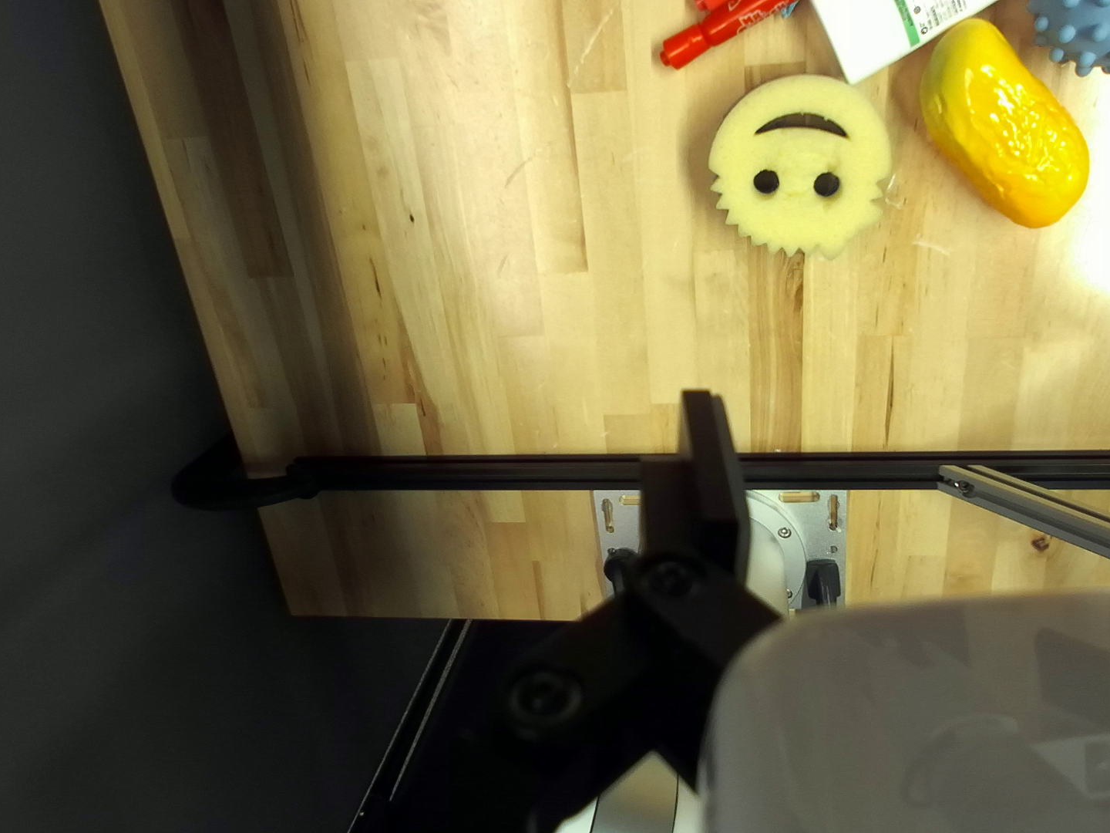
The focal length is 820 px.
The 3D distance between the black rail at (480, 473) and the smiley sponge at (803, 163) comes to 31.5 cm.
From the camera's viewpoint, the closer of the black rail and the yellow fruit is the yellow fruit.
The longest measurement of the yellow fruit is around 11.4 cm.
